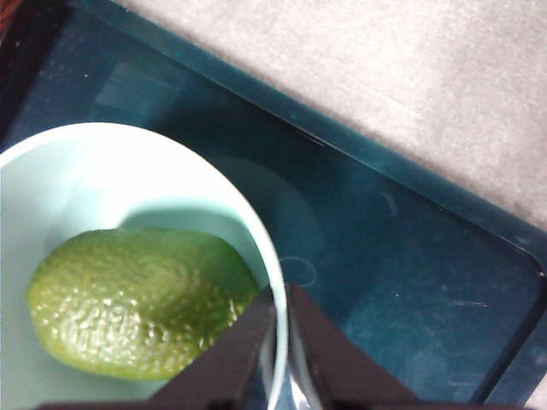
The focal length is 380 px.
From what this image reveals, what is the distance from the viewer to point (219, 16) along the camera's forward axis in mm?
168

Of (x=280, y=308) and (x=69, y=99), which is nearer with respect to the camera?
(x=280, y=308)

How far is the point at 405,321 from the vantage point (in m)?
0.154

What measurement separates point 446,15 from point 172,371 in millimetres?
163

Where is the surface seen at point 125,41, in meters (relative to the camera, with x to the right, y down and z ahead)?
(-0.070, -0.074, 0.176)

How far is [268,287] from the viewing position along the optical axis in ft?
0.378

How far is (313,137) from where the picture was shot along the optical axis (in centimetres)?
15.9

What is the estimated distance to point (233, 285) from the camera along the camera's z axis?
0.131 m

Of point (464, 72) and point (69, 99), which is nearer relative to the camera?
point (464, 72)

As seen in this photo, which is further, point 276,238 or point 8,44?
point 8,44

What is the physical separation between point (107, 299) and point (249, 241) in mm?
48

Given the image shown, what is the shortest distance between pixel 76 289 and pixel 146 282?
0.90 inches

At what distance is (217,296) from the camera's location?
0.413 ft

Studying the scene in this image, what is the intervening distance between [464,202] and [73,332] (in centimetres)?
14.3

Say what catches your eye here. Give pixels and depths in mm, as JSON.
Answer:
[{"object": "tray", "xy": [385, 282], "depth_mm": 156}, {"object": "avocado", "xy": [137, 302], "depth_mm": 119}, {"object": "teal bowl", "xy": [85, 179], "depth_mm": 144}]

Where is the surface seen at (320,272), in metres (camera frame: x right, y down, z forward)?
(0.017, 0.029, 0.161)

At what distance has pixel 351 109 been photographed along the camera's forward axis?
0.520 feet

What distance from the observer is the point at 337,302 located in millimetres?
160
